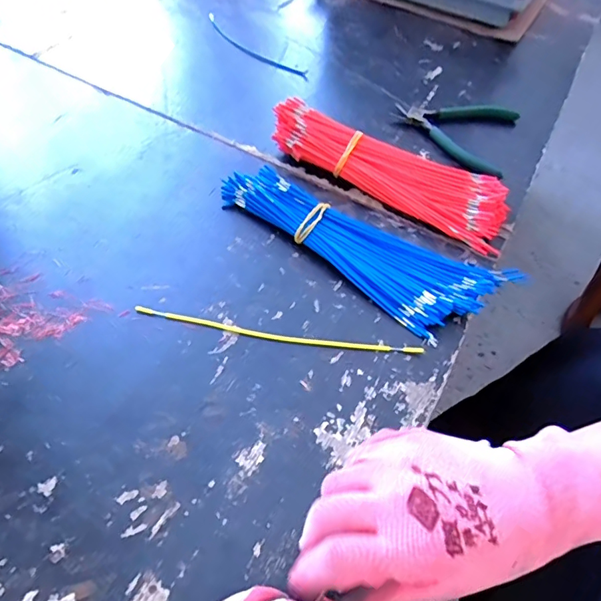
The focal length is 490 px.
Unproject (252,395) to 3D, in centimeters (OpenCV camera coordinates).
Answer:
(-3.5, 6.9, 35.8)

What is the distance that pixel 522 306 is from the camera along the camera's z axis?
1.139 m

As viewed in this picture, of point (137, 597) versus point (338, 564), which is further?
point (137, 597)

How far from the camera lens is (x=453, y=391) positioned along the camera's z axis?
1.001 metres

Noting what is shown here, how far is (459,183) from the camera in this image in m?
0.473

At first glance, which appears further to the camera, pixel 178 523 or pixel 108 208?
pixel 108 208

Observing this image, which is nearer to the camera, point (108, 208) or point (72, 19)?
point (108, 208)

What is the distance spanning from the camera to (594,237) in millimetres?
1270

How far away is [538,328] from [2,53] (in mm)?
1079

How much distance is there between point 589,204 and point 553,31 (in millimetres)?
920

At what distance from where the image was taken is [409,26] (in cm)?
74.1

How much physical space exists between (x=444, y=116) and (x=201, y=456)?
1.561 ft

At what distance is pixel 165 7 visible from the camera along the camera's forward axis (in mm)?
714

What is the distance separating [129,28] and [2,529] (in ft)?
2.061

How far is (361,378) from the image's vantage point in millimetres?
371

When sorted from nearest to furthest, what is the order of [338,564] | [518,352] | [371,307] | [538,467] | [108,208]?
[338,564] < [538,467] < [371,307] < [108,208] < [518,352]

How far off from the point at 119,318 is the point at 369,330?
201mm

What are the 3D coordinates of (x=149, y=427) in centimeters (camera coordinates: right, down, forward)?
(-10.4, 8.8, 33.8)

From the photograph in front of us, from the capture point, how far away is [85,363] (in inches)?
14.33

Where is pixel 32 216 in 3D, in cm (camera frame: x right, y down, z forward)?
(-24.3, -7.6, 44.6)

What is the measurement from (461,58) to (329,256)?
444mm

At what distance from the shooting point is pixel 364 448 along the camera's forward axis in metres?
0.264

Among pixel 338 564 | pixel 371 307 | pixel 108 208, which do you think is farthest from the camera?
pixel 108 208
